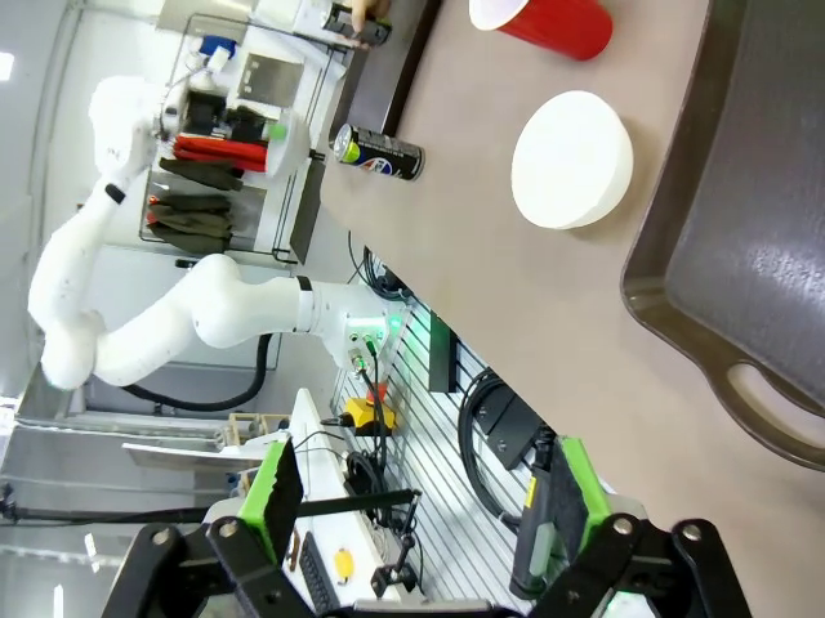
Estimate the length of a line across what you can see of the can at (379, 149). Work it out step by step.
True size ≈ 4.9 cm
Endpoints: (373, 170), (384, 135)
Size in the image = √((384 - 373)² + (170 - 135)²) = 37 px
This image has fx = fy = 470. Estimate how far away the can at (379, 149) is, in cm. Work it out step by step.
Distance = focal length × true size / size in the image = 470 × 4.9 / 37 = 62.2 cm
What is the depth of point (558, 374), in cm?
38.9
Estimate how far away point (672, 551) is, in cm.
8.2
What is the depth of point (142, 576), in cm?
7.1
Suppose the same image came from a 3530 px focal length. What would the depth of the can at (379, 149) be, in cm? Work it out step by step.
Distance = focal length × true size / size in the image = 3530 × 4.9 / 37 = 467.5 cm
